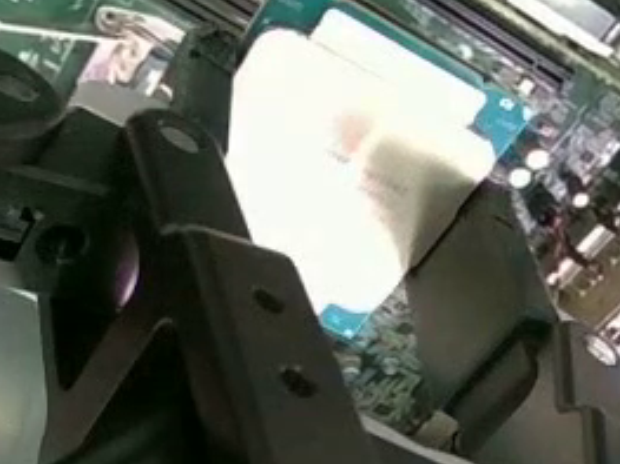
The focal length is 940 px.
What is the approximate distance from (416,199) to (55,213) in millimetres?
63

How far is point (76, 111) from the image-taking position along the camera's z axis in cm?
11.8

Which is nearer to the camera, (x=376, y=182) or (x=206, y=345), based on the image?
(x=206, y=345)

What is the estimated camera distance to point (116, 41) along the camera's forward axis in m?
0.309

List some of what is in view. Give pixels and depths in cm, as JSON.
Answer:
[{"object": "cpu", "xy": [354, 158], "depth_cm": 14.4}]

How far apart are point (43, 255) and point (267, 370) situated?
0.039 m

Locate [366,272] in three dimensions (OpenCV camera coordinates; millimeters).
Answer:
(9, 7, 156)

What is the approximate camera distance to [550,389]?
0.379 ft

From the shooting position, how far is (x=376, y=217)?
0.150 m

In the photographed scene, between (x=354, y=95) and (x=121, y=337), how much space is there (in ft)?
0.197

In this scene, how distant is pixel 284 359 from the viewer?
0.084 metres

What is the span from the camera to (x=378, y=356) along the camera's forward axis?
15.92 inches

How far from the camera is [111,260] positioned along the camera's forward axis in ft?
0.351

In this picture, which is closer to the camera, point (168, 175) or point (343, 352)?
point (168, 175)

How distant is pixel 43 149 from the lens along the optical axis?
0.356 feet

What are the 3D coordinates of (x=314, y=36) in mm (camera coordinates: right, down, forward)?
(1, -30, 144)

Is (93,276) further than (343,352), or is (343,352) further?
(343,352)

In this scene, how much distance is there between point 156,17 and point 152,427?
0.842 feet
